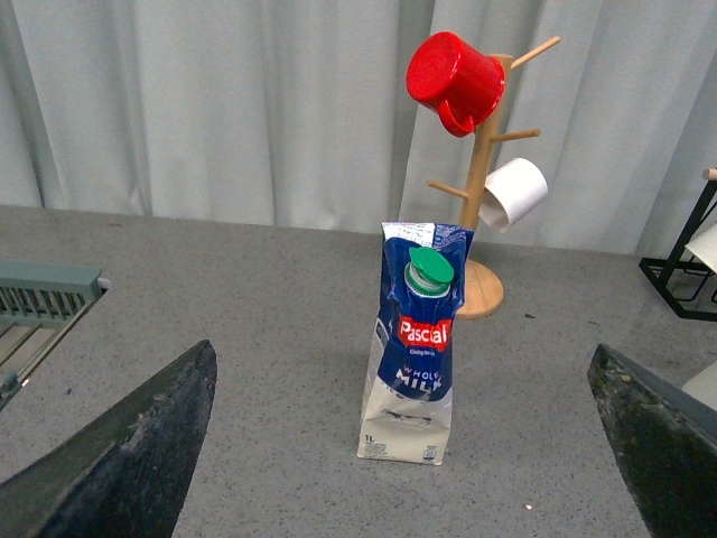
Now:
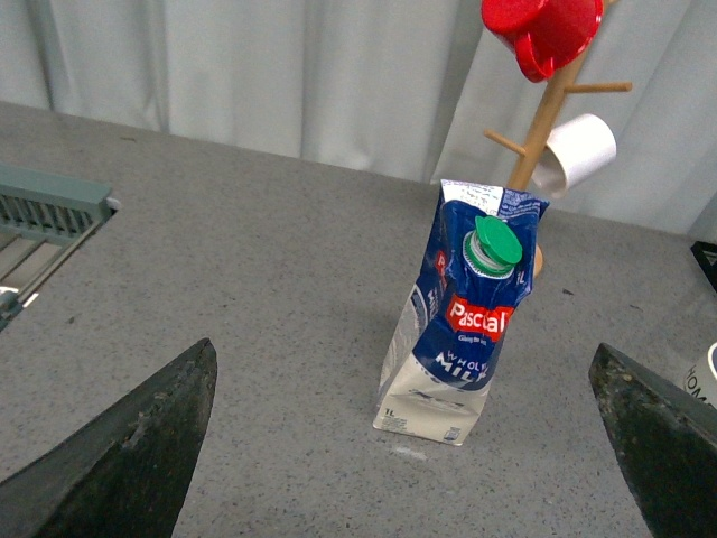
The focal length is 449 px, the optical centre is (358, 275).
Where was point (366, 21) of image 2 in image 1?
[319, 102]
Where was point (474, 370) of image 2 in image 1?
[428, 379]
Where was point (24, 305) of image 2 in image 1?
[23, 384]
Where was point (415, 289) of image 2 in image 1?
[378, 322]
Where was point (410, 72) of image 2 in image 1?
[362, 140]
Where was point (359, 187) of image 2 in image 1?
[329, 245]
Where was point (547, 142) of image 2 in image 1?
[485, 185]
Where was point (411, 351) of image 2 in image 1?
[377, 374]
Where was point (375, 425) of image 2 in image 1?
[359, 454]
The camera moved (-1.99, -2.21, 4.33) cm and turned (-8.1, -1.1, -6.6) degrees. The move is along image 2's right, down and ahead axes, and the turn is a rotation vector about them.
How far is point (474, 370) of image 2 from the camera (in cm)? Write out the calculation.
Same point in image 1: (428, 379)
Lens distortion: small
Without the rotation = (428, 379) rotated by (8.1, 1.1, 6.6) degrees = (427, 322)
Disparity in y = 322 - 370 = -48 px
Pixels from centre = 322 - 275 = 47 px
Depth = (focal length * move down - pixels from centre * move ahead) / disparity = (449 * (-2.21) - 47 * 4.33) / (-48) = (-992.29 - 203.51) / (-48) = -1195.8 / (-48) = 24.9 cm
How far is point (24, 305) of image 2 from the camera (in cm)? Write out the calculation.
Same point in image 1: (23, 384)
Lens distortion: small
Without the rotation = (23, 384) rotated by (8.1, 1.1, 6.6) degrees = (36, 281)
Disparity in y = 281 - 305 = -24 px
Pixels from centre = 281 - 275 = 6 px
Depth = (focal length * move down - pixels from centre * move ahead) / disparity = (449 * (-2.21) - 6 * 4.33) / (-24) = (-992.29 - 25.98) / (-24) = -1018.27 / (-24) = 42.4 cm
